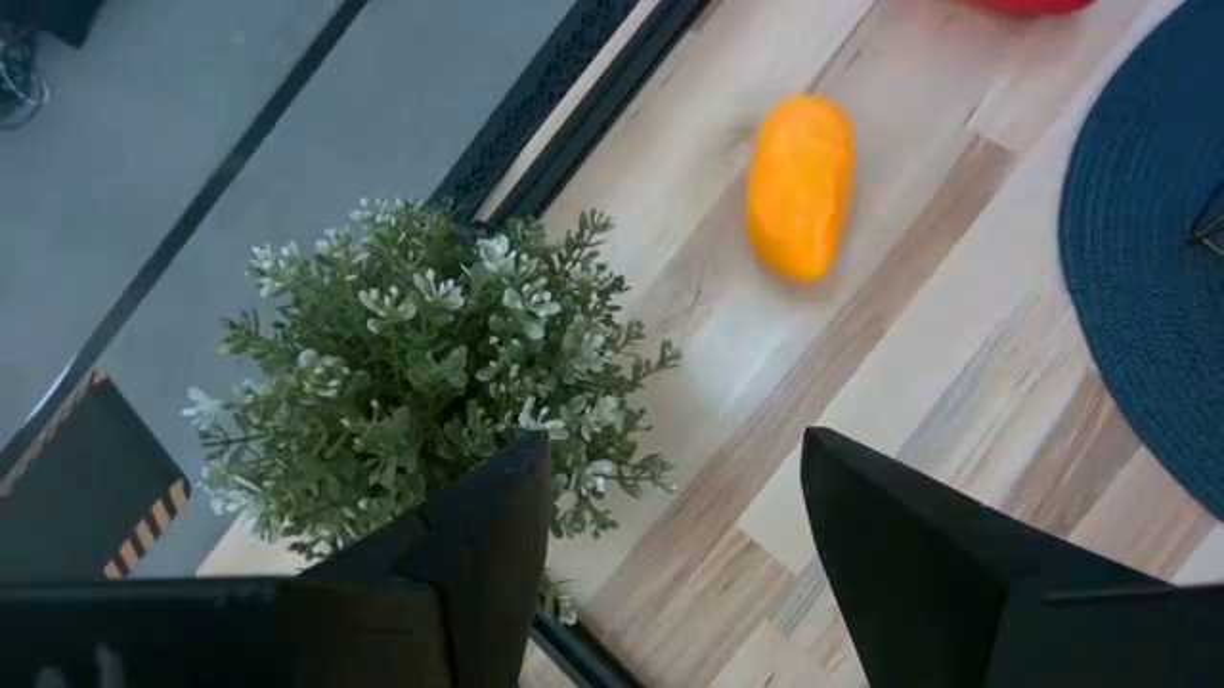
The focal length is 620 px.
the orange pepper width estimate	2.2 in
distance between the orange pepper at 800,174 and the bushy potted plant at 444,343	8.7 in
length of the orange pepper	4.2 in
